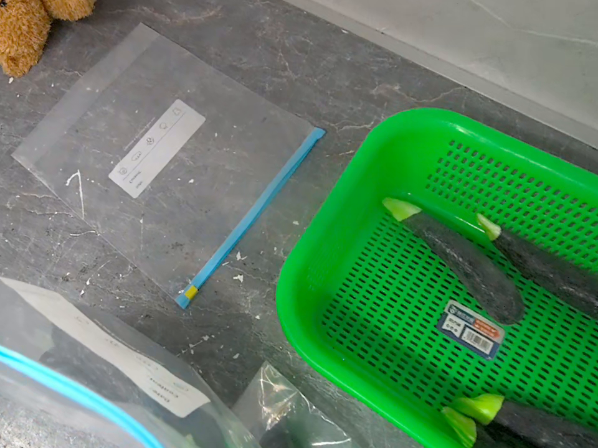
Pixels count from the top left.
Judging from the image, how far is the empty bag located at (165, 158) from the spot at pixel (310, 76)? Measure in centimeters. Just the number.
21.7
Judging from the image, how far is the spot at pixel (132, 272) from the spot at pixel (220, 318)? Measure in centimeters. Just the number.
11.5
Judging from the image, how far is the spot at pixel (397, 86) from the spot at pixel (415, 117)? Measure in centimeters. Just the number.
14.9
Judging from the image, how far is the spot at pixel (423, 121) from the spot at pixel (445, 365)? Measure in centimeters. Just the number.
22.2
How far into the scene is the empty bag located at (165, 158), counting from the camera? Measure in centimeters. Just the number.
51.4
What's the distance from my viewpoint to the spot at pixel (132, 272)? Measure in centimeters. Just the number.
45.5
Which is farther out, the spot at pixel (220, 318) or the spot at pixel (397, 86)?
spot at pixel (397, 86)
